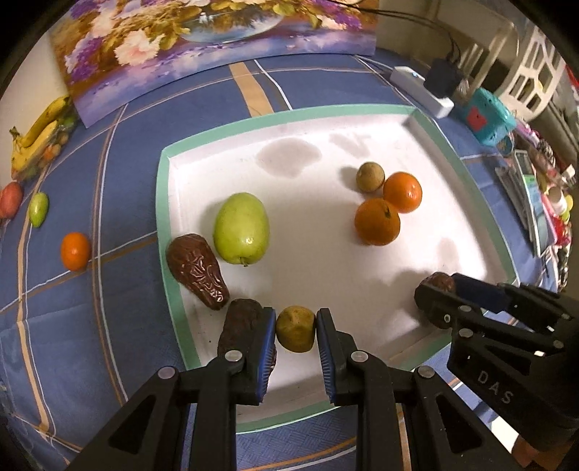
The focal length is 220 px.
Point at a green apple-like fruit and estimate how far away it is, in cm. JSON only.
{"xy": [242, 223], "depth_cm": 13.0}
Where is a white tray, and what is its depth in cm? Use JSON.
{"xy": [298, 161], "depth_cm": 18.9}
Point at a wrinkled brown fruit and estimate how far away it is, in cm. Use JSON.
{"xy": [191, 262], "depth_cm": 12.7}
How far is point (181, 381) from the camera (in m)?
0.062
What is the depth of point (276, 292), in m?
0.152
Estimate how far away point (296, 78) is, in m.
0.236
